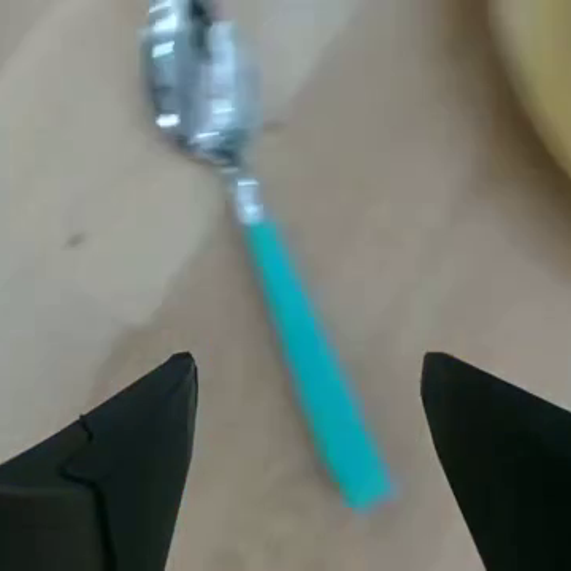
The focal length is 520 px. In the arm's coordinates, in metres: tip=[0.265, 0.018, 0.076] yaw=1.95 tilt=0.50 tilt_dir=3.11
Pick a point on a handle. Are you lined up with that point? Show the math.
Handle: pixel (308, 373)
Where the gripper would land: (244, 365)
Gap right in the picture ≈ 0.025 m
Gap up in the picture ≈ -0.003 m
Picture right, in the arm's axes = (cos(yaw), sin(yaw)) = (cos(1.95), sin(1.95)) = (-0.370, 0.929)
Picture up, in the arm's axes = (-sin(yaw), cos(yaw)) = (-0.929, -0.370)
Move = gap right * picture right + gap up * picture up = 0.025 * (-0.370, 0.929) + (-0.003) * (-0.929, -0.370) = (-0.006, 0.024) m
Target = tip + move = (0.265, 0.018) + (-0.006, 0.024) = (0.259, 0.042) m
Distance to move = sqrt((-0.006)^2 + 0.024^2) = 0.025 m
Lined up (within 0.02 m)? 0.025 >= 0.02, so no
